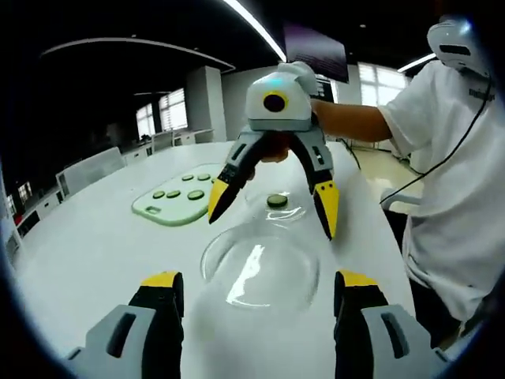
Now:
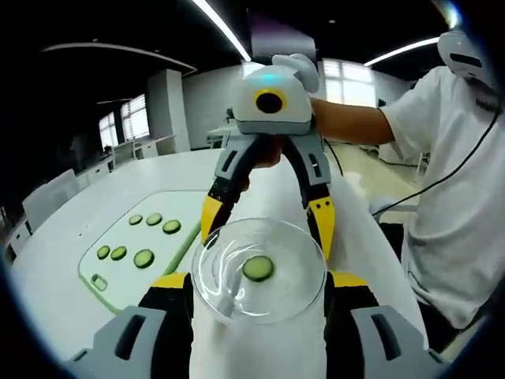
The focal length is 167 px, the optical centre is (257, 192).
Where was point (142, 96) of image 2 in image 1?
[181, 90]
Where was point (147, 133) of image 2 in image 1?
[185, 126]
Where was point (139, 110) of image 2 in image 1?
[177, 103]
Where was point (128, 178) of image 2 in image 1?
[173, 157]
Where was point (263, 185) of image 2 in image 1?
[289, 164]
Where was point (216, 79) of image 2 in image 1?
[253, 78]
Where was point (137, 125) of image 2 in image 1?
[175, 117]
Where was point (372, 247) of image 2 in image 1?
[361, 203]
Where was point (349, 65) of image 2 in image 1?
[384, 71]
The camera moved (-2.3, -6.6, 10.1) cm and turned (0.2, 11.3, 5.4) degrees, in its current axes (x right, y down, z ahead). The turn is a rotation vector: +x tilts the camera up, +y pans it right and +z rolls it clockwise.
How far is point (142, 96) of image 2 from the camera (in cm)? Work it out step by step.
Match in image 1: (181, 90)
Lens distortion: too large to triangulate
Estimated depth ≈ 349.8 cm
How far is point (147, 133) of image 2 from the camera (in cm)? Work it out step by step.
Match in image 1: (185, 126)
Lens distortion: too large to triangulate
Estimated depth ≈ 395.8 cm
